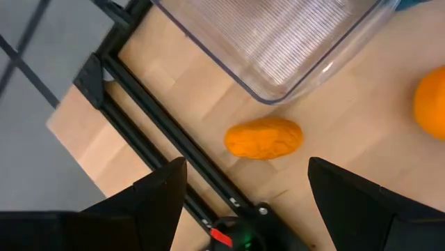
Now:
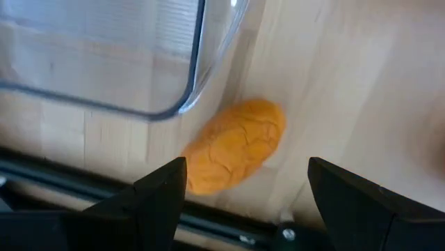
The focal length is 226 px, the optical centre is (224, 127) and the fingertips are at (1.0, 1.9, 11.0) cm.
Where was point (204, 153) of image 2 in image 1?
[252, 133]
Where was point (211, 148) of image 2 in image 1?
[258, 132]
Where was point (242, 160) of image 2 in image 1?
[269, 148]
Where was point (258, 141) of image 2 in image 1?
[283, 143]
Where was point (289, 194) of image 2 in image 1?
[275, 190]
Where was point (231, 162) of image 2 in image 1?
[264, 145]
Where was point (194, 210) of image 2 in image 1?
[213, 165]
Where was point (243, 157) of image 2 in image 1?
[271, 147]
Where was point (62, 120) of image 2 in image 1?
[169, 65]
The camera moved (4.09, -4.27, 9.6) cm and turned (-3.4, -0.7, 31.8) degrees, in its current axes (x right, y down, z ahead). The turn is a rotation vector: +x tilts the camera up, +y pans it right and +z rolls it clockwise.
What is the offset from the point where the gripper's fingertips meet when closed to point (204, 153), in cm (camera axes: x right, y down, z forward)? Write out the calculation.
Match in image 1: (252, 133)
Lens distortion: small
Corrected for the turn = (252, 133) rotated by (3.4, 0.7, -31.8) degrees = (250, 104)
Shift in y = 104 − 153 = -49 px
Pixels from centre = 104 − 127 = -23 px
Depth = (focal length × move down − pixels from centre × move ahead) ÷ shift = (226 × (-4.27) − (-23) × 9.6) ÷ (-49) = (-965.02 − (-220.8)) ÷ (-49) = -744.22 ÷ (-49) = 15.2 cm
Right of the camera = (x − centre x) × depth ÷ focal length = (204 − 224) × 15.2 ÷ 226 = -1.3 cm
Down from the camera = (y − centre y) × depth ÷ focal length = (153 − 127) × 15.2 ÷ 226 = 1.7 cm
From the fingertips = (right, down, depth) − fingertips = (-1.3, 1.7, 15.2) − (1.0, 1.9, 11.0) = (-2.3, -0.2, 4.2) cm
Between the fingers? no
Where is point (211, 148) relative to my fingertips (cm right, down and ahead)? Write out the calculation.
Match in image 1: (258, 132)
Lens distortion: small
Corrected for the turn = (258, 132) rotated by (3.4, 0.7, -31.8) degrees = (255, 100)
Shift in y = 100 − 148 = -48 px
Pixels from centre = 100 − 127 = -27 px
Depth = (focal length × move down − pixels from centre × move ahead) ÷ shift = (226 × (-4.27) − (-27) × 9.6) ÷ (-48) = (-965.02 − (-259.2)) ÷ (-48) = -705.82 ÷ (-48) = 14.7 cm
Right of the camera = (x − centre x) × depth ÷ focal length = (211 − 224) × 14.7 ÷ 226 = -0.8 cm
Down from the camera = (y − centre y) × depth ÷ focal length = (148 − 127) × 14.7 ÷ 226 = 1.4 cm
From the fingertips = (right, down, depth) − fingertips = (-0.8, 1.4, 14.7) − (1.0, 1.9, 11.0) = (-1.8, -0.5, 3.7) cm
Between the fingers? no
